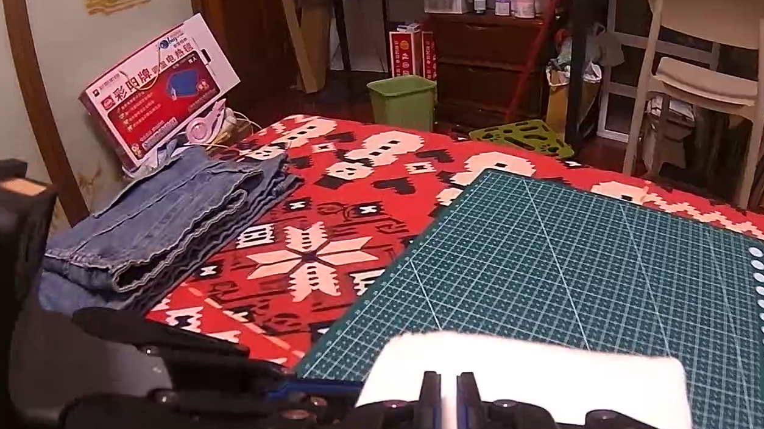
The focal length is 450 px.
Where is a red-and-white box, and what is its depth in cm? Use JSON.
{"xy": [146, 99], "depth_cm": 117.3}
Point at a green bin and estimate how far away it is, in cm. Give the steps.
Position in the image: (403, 101)
Edges: (371, 100), (434, 104)
Size in the image = sqrt((434 - 371)^2 + (104 - 100)^2) = 63 px
True size: about 24.1 cm
Distance from the camera = focal length * true size / size in the image = 450 * 24.1 / 63 = 172.1 cm
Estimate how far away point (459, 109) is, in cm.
180.4
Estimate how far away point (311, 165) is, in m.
0.46
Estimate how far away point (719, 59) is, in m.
1.35
